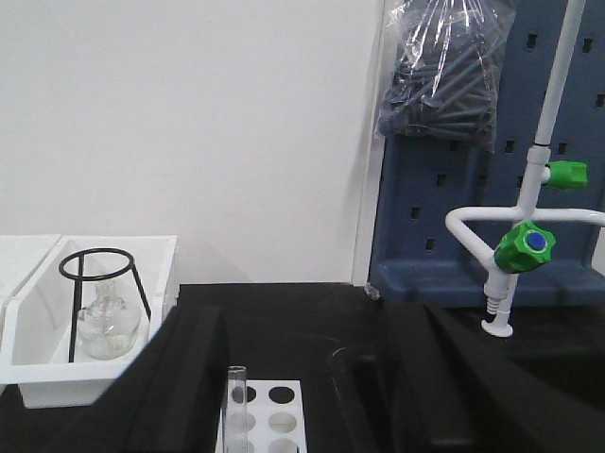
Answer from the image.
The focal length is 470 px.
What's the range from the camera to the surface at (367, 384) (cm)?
approx. 58.4 centimeters

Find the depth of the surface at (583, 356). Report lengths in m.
approx. 0.673 meters

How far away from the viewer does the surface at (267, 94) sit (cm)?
approx. 69.6 centimeters

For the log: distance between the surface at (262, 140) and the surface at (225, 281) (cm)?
approx. 24.9 centimeters

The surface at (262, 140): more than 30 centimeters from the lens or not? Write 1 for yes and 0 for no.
1

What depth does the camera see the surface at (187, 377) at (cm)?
approx. 8.6 centimeters

